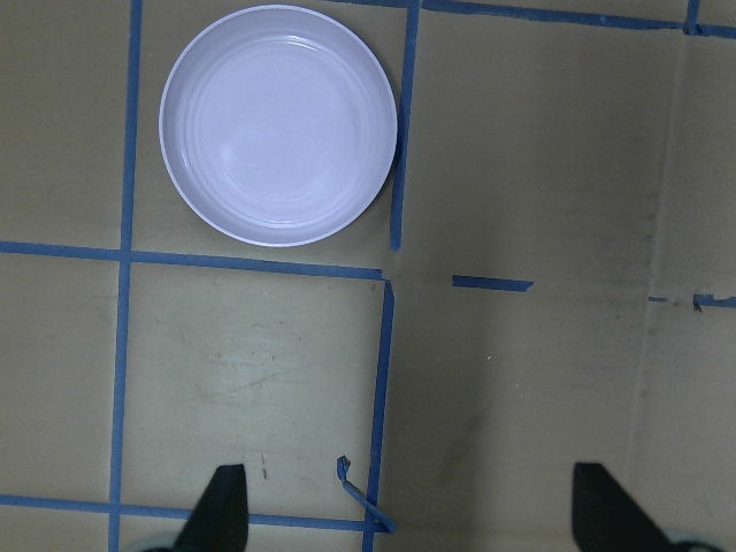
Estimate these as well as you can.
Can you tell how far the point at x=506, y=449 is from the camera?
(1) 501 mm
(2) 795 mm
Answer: (1) 501 mm
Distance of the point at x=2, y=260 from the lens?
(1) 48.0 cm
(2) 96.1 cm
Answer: (1) 48.0 cm
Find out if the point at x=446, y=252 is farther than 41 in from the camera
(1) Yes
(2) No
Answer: (2) No
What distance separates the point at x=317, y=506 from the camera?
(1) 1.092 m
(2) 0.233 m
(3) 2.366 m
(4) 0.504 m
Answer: (4) 0.504 m
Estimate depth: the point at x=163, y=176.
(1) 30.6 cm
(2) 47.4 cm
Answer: (2) 47.4 cm
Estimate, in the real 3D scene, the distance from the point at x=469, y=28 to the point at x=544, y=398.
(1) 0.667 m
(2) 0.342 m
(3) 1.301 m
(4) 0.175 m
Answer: (2) 0.342 m
